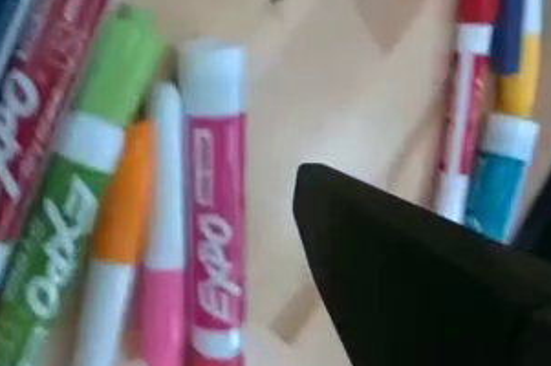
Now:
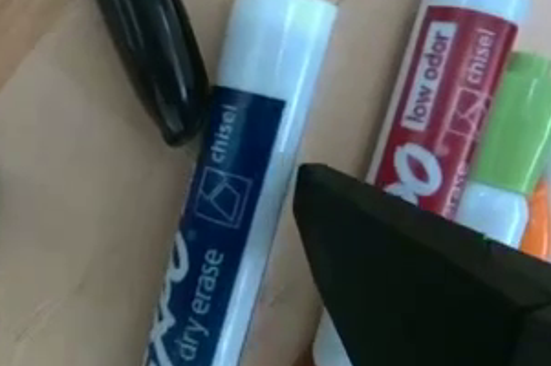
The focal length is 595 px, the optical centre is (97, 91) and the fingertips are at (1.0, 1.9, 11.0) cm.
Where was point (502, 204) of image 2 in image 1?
[105, 133]
